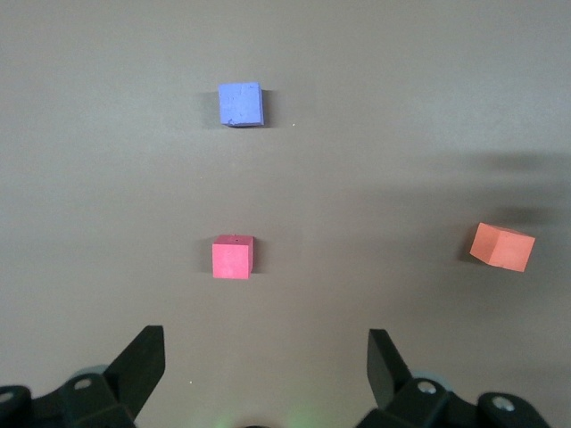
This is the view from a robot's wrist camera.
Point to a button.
Button not found
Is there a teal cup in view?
No
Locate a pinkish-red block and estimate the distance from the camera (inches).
233,257, 22 inches
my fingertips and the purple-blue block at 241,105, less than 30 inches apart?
Yes
